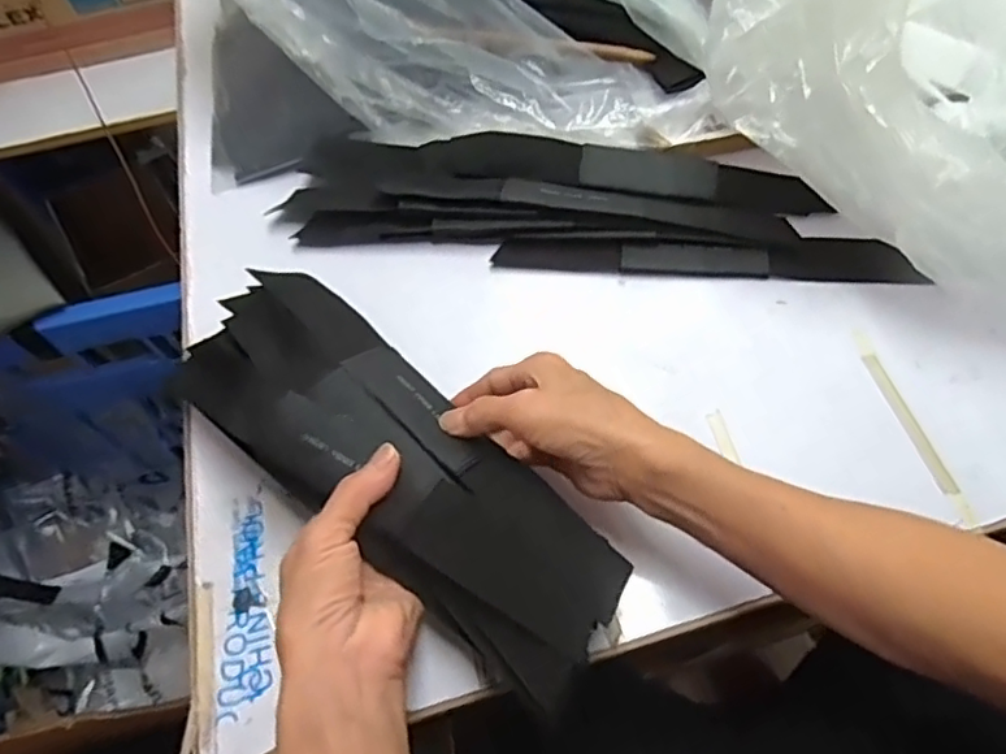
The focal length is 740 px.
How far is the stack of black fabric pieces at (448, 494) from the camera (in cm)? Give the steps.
Edges: (223, 303), (596, 633)
Real span ~ 27.8 cm
Apparent span = sqrt((596 - 223)**2 + (633 - 303)**2) = 498 px
Depth = focal length * real span / apparent span = 740 * 27.8 / 498 = 41.3 cm
